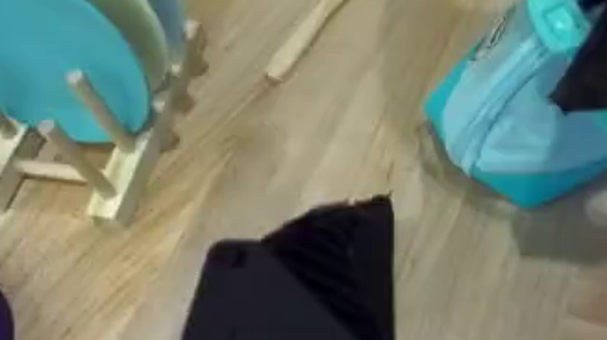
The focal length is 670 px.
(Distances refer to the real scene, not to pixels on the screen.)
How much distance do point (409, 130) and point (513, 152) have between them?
2.89 inches

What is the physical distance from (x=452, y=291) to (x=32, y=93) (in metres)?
0.224

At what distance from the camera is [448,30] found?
0.376 metres

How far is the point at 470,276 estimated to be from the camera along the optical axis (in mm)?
299

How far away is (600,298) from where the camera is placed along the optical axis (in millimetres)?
281

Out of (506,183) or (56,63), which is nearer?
(506,183)

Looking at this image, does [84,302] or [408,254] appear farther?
[84,302]

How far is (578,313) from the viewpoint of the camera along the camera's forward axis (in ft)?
0.920

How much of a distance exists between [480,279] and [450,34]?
0.148 meters

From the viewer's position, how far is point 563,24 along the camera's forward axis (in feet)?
0.770

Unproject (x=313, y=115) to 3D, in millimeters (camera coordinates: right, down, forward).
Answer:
(6, -29, 363)

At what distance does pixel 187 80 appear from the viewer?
1.277 ft

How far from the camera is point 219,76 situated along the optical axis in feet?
1.277

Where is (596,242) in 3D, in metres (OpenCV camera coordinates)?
(0.134, 0.034, 0.294)

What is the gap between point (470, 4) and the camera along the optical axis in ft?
1.254

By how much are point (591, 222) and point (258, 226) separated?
15.9cm

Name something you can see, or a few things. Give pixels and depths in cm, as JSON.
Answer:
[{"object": "plate rack", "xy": [121, 176], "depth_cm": 34.7}, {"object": "wooden spoon", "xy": [322, 8], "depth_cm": 39.7}]

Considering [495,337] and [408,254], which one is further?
[408,254]
